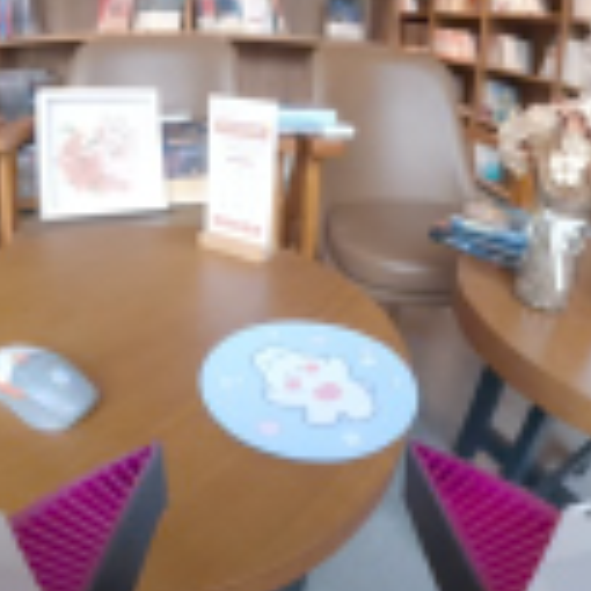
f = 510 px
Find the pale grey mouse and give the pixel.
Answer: column 37, row 379
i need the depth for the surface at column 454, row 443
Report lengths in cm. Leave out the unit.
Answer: 117.5
